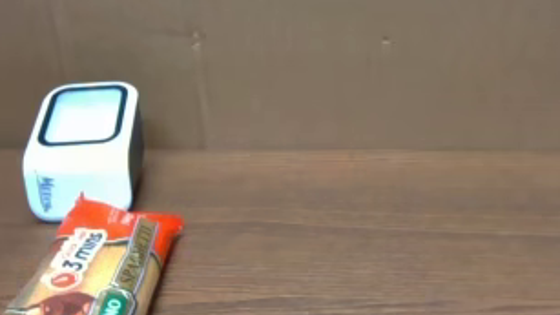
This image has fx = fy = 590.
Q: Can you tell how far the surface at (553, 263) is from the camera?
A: 43.5cm
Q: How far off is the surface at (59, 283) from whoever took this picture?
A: 37.5cm
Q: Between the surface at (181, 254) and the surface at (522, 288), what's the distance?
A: 25.8cm
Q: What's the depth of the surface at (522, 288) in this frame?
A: 40.9cm
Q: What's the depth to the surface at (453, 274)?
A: 42.9cm
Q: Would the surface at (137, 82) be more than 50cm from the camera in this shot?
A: Yes
